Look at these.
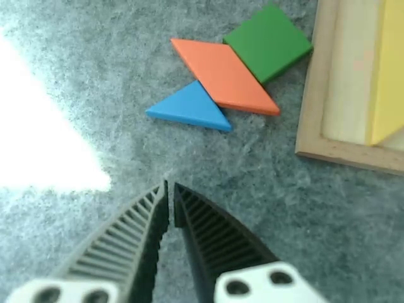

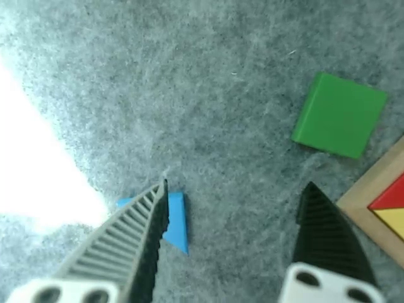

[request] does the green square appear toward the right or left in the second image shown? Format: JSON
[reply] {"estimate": "right"}
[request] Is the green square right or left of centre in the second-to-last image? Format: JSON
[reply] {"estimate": "right"}
